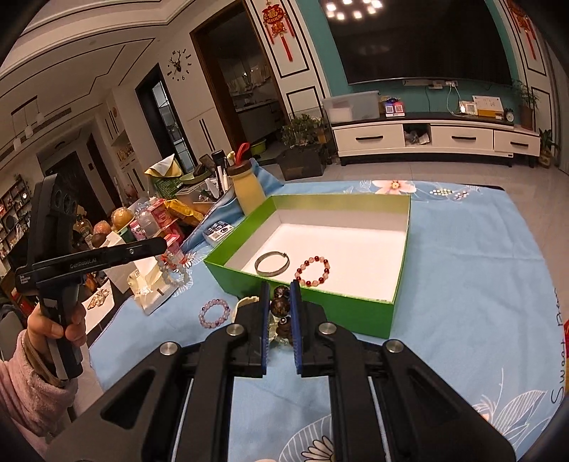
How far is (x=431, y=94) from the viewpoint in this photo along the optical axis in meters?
1.301

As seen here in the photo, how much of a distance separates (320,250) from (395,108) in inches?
65.55

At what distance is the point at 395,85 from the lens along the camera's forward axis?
142.3 cm

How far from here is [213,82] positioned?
7.130 feet

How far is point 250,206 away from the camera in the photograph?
0.545 metres

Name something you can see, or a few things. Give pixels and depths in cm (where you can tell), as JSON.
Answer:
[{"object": "tissue pack", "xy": [151, 288], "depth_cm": 35.9}, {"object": "lilac bracelet", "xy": [214, 313]}, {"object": "brown bead bracelet", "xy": [279, 307]}]

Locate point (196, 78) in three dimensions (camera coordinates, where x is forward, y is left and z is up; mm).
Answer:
(2162, 1091, 1977)

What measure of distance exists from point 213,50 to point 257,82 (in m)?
1.516

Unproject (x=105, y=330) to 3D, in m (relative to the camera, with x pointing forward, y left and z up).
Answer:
(0.342, 0.404, -0.229)

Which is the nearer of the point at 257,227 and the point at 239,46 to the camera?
the point at 257,227

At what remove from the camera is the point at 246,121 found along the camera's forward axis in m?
2.968

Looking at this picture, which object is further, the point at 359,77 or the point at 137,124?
the point at 137,124

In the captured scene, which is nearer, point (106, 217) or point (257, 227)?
point (257, 227)

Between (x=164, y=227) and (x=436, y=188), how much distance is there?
2.303 ft

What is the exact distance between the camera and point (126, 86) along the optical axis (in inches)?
98.84

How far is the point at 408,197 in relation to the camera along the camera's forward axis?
0.296m

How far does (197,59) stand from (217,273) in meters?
2.958

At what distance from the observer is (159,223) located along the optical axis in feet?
1.796
